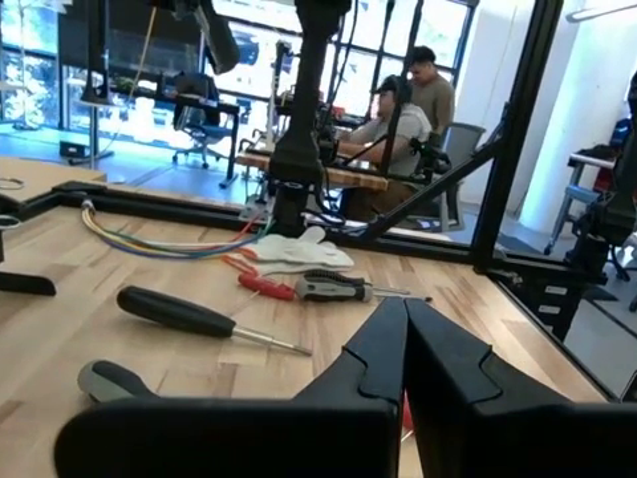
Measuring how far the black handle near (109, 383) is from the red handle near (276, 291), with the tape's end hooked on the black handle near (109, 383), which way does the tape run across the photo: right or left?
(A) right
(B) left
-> (A) right
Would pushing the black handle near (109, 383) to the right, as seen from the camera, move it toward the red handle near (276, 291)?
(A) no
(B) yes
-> (B) yes
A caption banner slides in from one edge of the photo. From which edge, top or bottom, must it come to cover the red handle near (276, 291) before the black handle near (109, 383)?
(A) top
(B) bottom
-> (A) top
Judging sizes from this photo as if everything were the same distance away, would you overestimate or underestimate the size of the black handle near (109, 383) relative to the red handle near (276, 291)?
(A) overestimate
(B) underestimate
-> (A) overestimate
